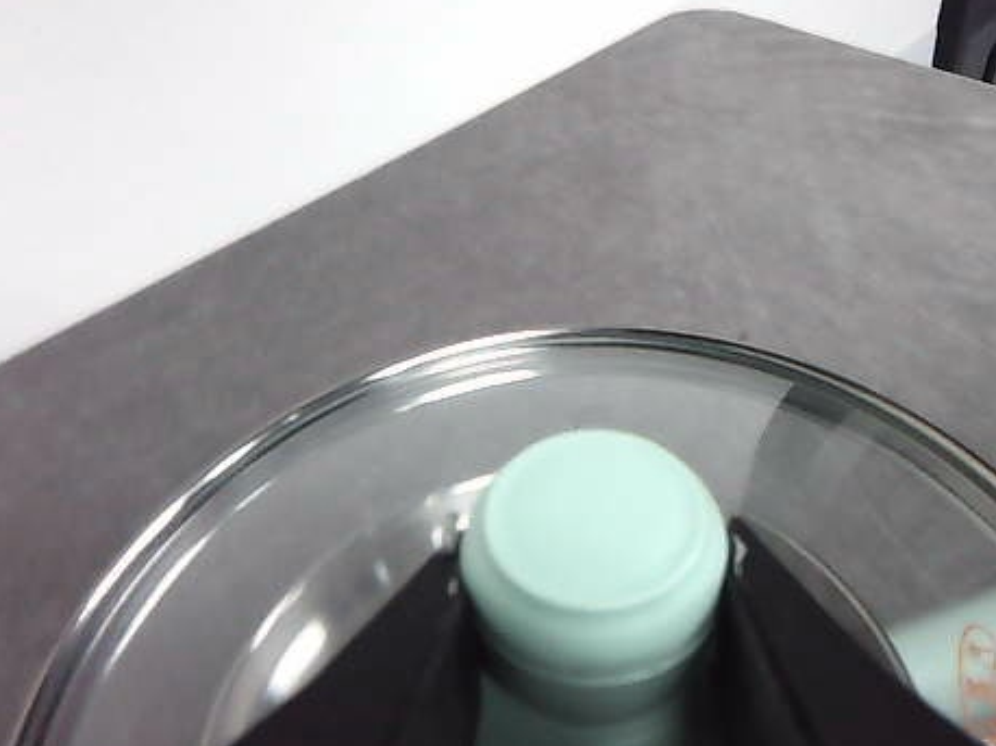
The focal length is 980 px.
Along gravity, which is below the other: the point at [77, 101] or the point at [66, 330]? The point at [66, 330]
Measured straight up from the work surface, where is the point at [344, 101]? Roughly 2.1 inches
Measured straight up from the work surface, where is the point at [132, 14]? Roughly 5.7 inches
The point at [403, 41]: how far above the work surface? Roughly 2.9 inches
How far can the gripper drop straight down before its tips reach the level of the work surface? Roughly 9.6 inches
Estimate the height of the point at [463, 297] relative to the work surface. Roughly 0.0 inches
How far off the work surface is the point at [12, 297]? Roughly 1.1 inches
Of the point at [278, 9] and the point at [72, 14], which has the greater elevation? The point at [72, 14]
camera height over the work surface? Roughly 13.6 inches
